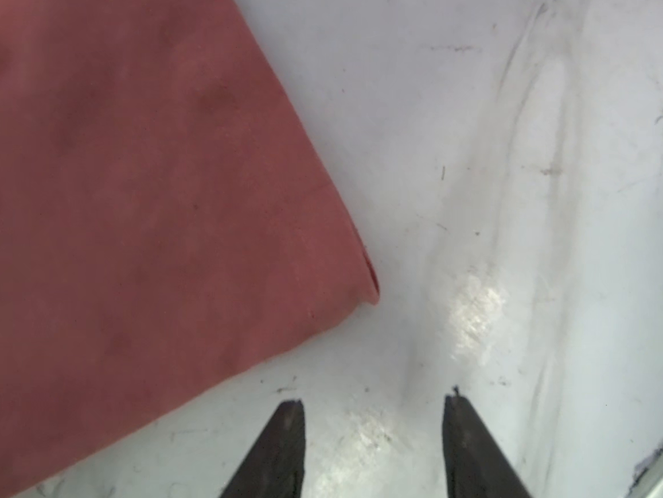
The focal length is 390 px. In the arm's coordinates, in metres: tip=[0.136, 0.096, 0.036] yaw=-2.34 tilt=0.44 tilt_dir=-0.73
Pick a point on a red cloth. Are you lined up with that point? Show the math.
Red cloth: at (94, 236)
Going straight down, the gripper lands at: (376, 365)
Error right in the picture ~ -0.090 m
Error up in the picture ~ 0.038 m
Picture right, in the arm's axes = (cos(yaw), sin(yaw)) = (cos(-2.34), sin(-2.34)) = (-0.696, -0.718)
Picture up, in the arm's axes = (-sin(yaw), cos(yaw)) = (0.718, -0.696)
Move = error right * picture right + error up * picture up = -0.090 * (-0.696, -0.718) + 0.038 * (0.718, -0.696) = (0.090, 0.038) m
Target = tip + move = (0.136, 0.096) + (0.090, 0.038) = (0.226, 0.134) m
Length of the move = sqrt(0.090**2 + 0.038**2) = 0.098 m
Lined up (within 0.02 m)? 0.098 >= 0.02, so no
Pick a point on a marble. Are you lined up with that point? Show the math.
Marble: at (603, 64)
Going straight down, the gripper lands at: (376, 365)
Error right in the picture ~ 0.072 m
Error up in the picture ~ 0.092 m
Picture right, in the arm's axes = (cos(yaw), sin(yaw)) = (cos(-2.34), sin(-2.34)) = (-0.696, -0.718)
Picture up, in the arm's axes = (-sin(yaw), cos(yaw)) = (0.718, -0.696)
Move = error right * picture right + error up * picture up = 0.072 * (-0.696, -0.718) + 0.092 * (0.718, -0.696) = (0.016, -0.116) m
Target = tip + move = (0.136, 0.096) + (0.016, -0.116) = (0.152, -0.020) m
Length of the move = sqrt(0.016**2 + (-0.116)**2) = 0.117 m
Lined up (within 0.02 m)? 0.117 >= 0.02, so no
